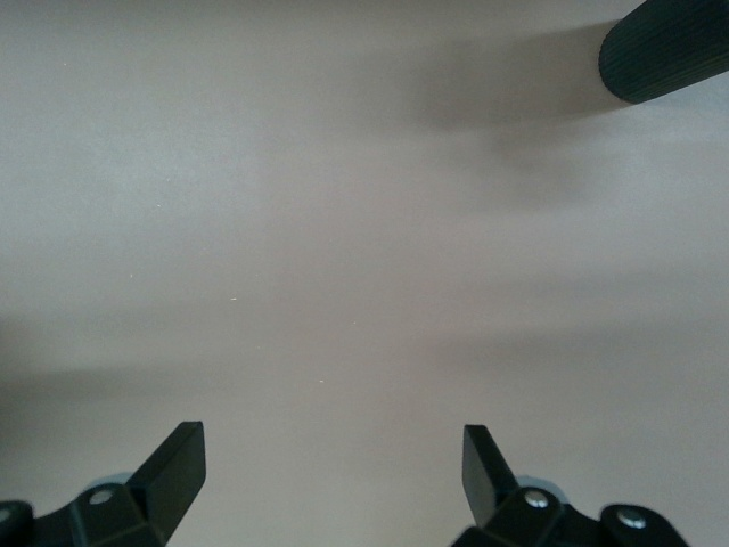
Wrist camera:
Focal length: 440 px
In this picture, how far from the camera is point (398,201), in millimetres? 528 mm.
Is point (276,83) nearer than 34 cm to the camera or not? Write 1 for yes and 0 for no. 0
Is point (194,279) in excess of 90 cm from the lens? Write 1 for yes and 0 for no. 0
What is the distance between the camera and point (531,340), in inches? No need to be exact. 22 in.
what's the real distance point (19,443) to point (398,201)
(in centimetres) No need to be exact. 60 cm.
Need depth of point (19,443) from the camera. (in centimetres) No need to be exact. 59 cm.
